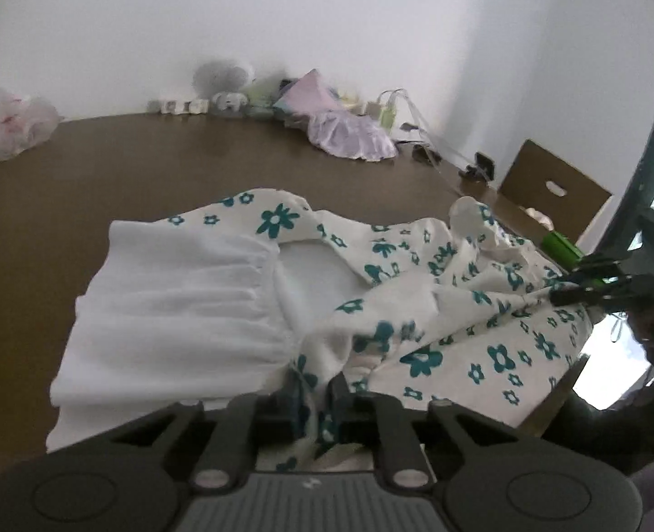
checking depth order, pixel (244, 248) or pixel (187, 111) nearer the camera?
Pixel (244, 248).
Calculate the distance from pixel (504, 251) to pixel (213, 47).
Around 659 mm.
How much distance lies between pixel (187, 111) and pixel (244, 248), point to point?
Around 537 mm.
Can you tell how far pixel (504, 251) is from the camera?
Around 329 mm.
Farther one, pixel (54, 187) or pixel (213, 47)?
Pixel (213, 47).
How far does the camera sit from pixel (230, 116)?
Around 643 mm.
